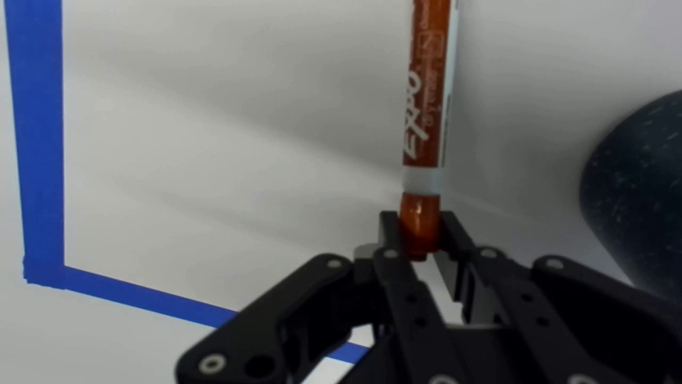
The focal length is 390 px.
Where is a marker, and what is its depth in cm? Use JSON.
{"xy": [420, 227], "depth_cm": 16.1}
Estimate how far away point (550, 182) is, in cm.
20.3
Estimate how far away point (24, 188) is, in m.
0.218
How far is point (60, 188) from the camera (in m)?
0.217
